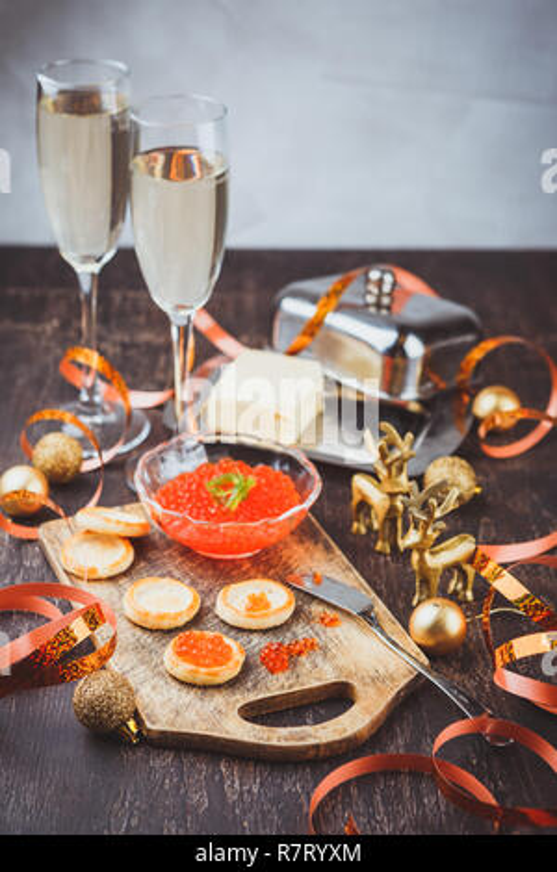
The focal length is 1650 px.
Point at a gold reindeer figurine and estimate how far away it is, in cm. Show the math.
Position in the image: (385, 490)
Opposite edges: (375, 550), (394, 429)
Size in the image = sqrt((394 - 375)^2 + (550 - 429)^2) = 122 px
Actual size: about 6.7 cm
Depth = focal length * actual size / size in the image = 1650 * 6.7 / 122 = 90.6 cm
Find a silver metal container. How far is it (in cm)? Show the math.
Position in the image: (381, 336)
Opposite edges: (275, 310), (463, 355)
Size in the image = sqrt((463 - 275)^2 + (355 - 310)^2) = 193 px
Actual size: about 12.1 cm
Depth = focal length * actual size / size in the image = 1650 * 12.1 / 193 = 103.4 cm
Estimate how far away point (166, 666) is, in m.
0.81
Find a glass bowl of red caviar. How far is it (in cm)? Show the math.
Position in the image: (225, 492)
Opposite edges: (136, 487), (316, 496)
Size in the image = sqrt((316 - 136)^2 + (496 - 487)^2) = 180 px
Actual size: about 9.9 cm
Depth = focal length * actual size / size in the image = 1650 * 9.9 / 180 = 90.8 cm
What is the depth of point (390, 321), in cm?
102.9
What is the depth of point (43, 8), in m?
1.23
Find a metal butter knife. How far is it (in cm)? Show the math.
Position in the image: (372, 620)
Opposite edges: (290, 576), (507, 741)
Size in the image = sqrt((507 - 290)^2 + (741 - 576)^2) = 273 px
Actual size: about 14.0 cm
Depth = focal length * actual size / size in the image = 1650 * 14.0 / 273 = 84.6 cm
